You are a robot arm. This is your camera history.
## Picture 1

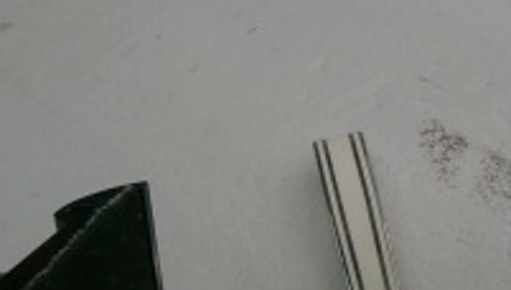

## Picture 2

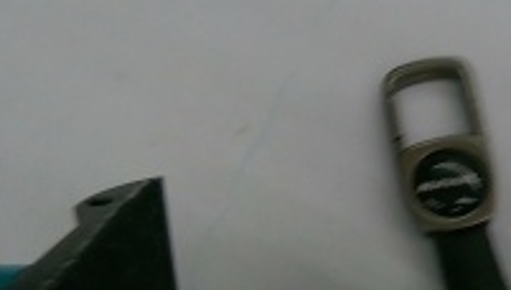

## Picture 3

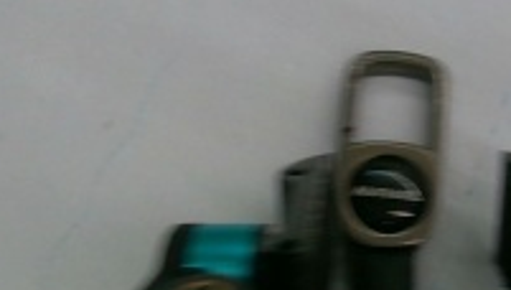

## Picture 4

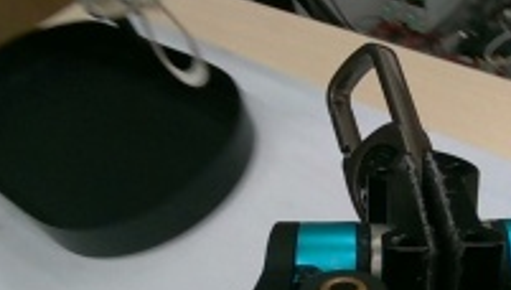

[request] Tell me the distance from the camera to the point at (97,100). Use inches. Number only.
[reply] 18.7
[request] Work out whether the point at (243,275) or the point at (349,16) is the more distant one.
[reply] point at (349,16)
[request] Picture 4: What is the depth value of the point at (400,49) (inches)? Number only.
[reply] 17.2
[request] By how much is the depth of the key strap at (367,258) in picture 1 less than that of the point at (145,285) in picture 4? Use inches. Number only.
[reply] 6.3
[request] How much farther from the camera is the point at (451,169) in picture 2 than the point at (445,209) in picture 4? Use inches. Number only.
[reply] 1.2
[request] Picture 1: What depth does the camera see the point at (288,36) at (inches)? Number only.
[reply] 9.9
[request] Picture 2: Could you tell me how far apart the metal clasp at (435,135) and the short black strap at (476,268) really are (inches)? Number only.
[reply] 1.3
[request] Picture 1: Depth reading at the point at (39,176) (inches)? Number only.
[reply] 8.7
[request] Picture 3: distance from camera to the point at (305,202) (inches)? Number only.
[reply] 3.3
